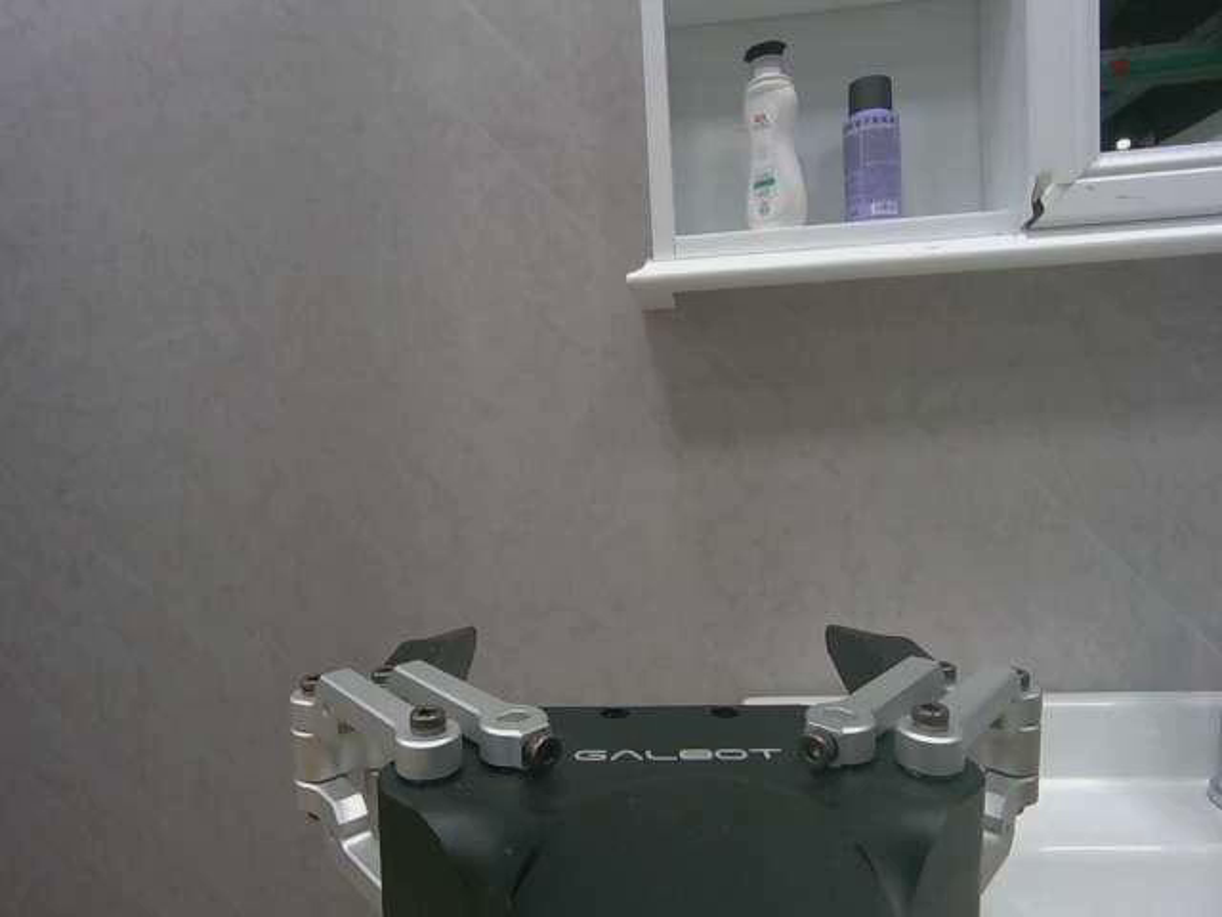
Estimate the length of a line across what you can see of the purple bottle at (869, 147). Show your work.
True size ≈ 4.2 cm
Edge pixels: (844, 148), (899, 147)
Apparent size = sqrt((899 - 844)^2 + (148 - 147)^2) = 55 px
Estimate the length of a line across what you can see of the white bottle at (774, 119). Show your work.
True size ≈ 14.4 cm
Edge pixels: (773, 41), (777, 226)
Apparent size = sqrt((777 - 773)^2 + (226 - 41)^2) = 185 px
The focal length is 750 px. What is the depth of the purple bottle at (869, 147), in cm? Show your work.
Depth = focal length * true size / apparent size = 750 * 4.2 / 55 = 57.3 cm
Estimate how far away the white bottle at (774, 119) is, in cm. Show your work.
Depth = focal length * true size / apparent size = 750 * 14.4 / 185 = 58.4 cm
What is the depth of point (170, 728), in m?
0.785
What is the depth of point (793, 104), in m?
0.582
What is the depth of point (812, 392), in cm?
67.3
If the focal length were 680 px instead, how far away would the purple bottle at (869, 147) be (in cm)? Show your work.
Depth = focal length * true size / apparent size = 680 * 4.2 / 55 = 51.9 cm
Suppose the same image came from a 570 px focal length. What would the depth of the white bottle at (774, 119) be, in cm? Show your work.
Depth = focal length * true size / apparent size = 570 * 14.4 / 185 = 44.4 cm
